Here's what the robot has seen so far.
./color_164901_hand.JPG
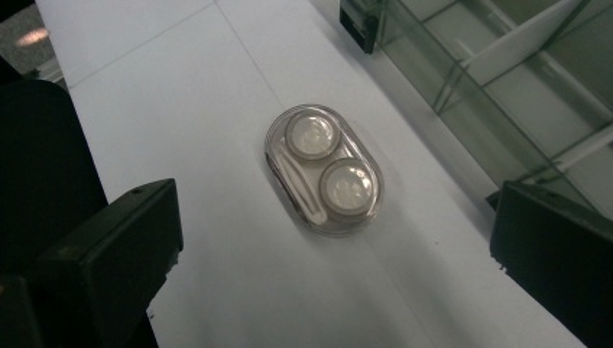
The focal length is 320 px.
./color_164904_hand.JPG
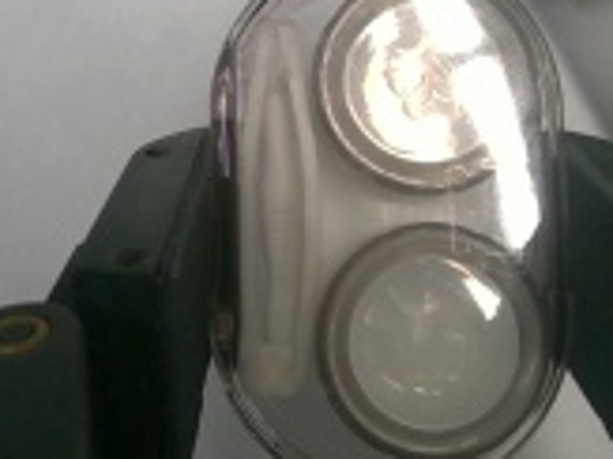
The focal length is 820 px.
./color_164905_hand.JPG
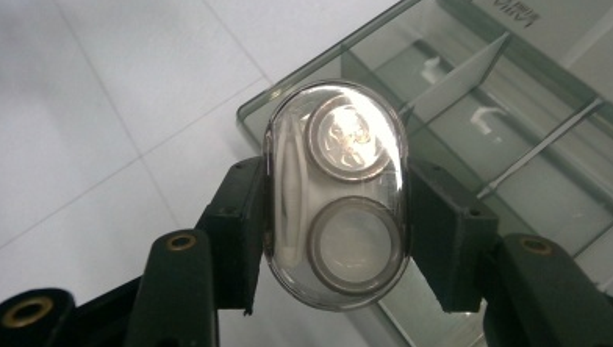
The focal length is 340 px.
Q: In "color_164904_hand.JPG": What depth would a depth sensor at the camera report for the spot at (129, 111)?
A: The depth is 153 mm.
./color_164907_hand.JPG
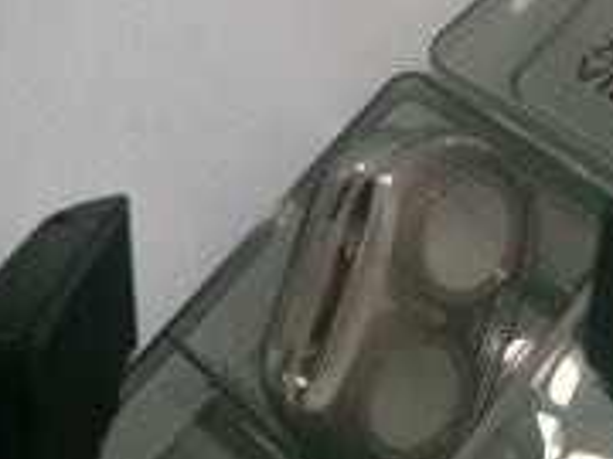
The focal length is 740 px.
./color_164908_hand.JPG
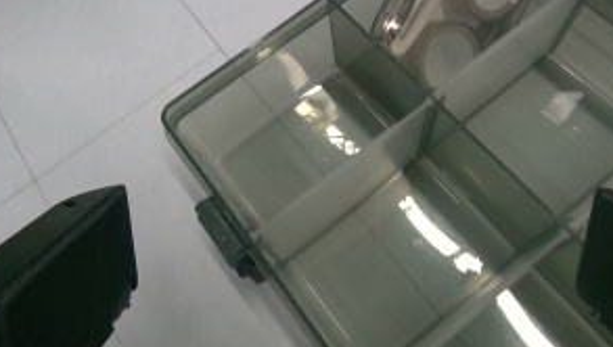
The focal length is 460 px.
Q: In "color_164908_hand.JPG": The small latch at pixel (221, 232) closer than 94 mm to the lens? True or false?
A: False
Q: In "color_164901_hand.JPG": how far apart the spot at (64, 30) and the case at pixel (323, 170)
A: Somewhere around 206 mm.
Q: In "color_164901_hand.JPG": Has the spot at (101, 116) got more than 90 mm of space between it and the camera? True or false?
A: True
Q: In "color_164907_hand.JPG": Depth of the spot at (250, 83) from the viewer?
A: It's 185 mm away.
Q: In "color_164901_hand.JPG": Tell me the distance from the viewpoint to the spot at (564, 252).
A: It's 69 mm away.
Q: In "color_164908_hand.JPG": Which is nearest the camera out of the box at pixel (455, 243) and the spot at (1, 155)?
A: The box at pixel (455, 243).
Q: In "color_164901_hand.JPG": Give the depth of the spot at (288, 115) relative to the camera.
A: About 149 mm from the camera.
